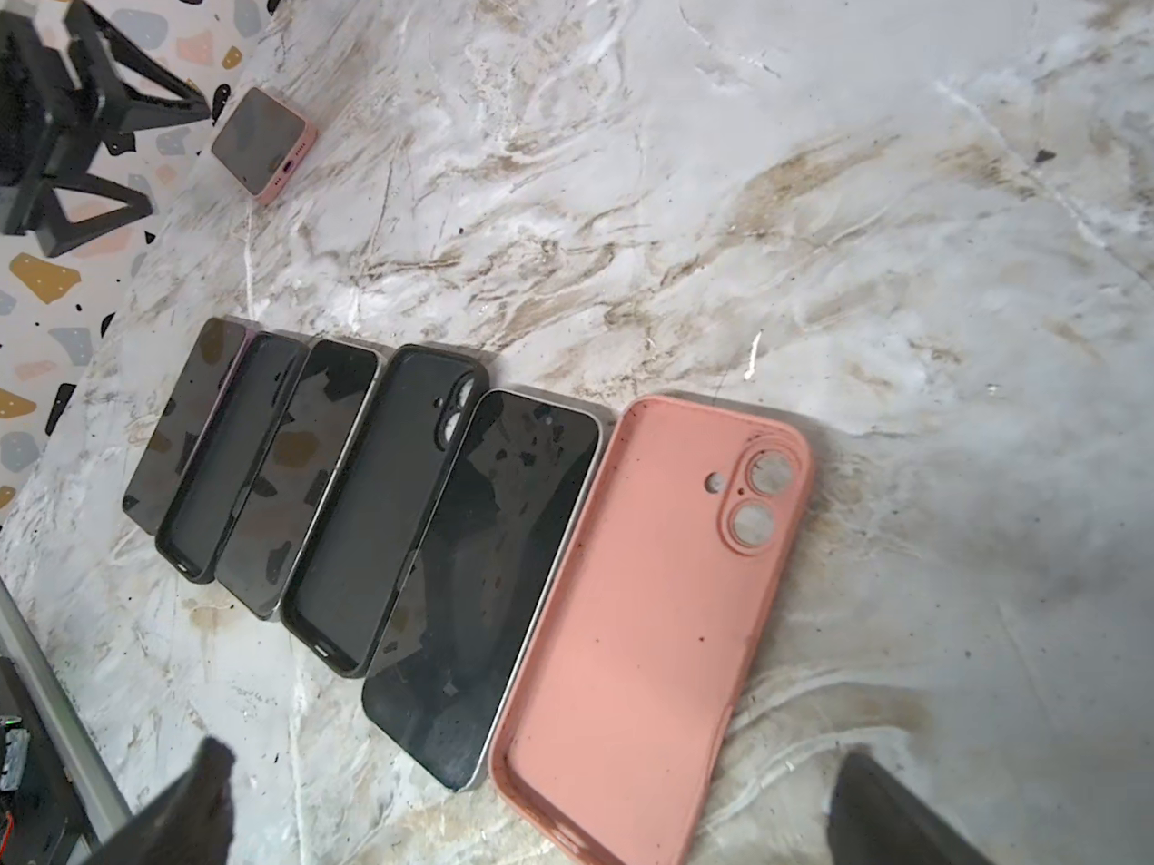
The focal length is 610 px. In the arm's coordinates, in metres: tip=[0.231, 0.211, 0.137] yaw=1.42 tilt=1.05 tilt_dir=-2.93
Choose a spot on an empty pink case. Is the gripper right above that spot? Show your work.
Empty pink case: pixel (655, 636)
Going straight down, the gripper lands at: (738, 781)
Gap right in the image ≈ -0.022 m
Gap up in the image ≈ 0.042 m
Image right, in the arm's axes = (cos(yaw), sin(yaw)) = (cos(1.42), sin(1.42)) = (0.150, 0.989)
Image up, in the arm's axes = (-sin(yaw), cos(yaw)) = (-0.989, 0.150)
Move = gap right × image right + gap up × image up = -0.022 × (0.150, 0.989) + 0.042 × (-0.989, 0.150) = (-0.045, -0.015) m
New position = tip + move = (0.231, 0.211) + (-0.045, -0.015) = (0.186, 0.196) m
Length of the move = √((-0.045)² + (-0.015)²) = 0.047 m
Lined up (within 0.02 m)? 0.047 ≥ 0.02, so no
